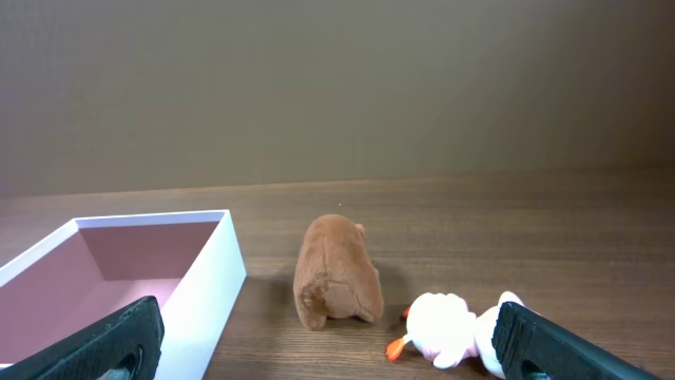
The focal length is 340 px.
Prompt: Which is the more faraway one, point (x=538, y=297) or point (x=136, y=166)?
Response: Point (x=136, y=166).

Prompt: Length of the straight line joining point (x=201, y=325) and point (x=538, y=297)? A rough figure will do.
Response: About 317 millimetres.

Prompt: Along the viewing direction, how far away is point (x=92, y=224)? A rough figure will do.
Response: About 385 millimetres.

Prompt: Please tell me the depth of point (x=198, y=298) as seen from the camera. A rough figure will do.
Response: About 280 millimetres.

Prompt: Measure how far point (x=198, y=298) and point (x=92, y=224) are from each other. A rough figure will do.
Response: About 200 millimetres.

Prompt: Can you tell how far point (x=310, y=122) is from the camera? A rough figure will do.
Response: About 598 millimetres.

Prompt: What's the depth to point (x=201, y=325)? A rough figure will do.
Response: About 285 millimetres.

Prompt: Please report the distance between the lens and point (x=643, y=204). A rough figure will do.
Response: About 469 millimetres.

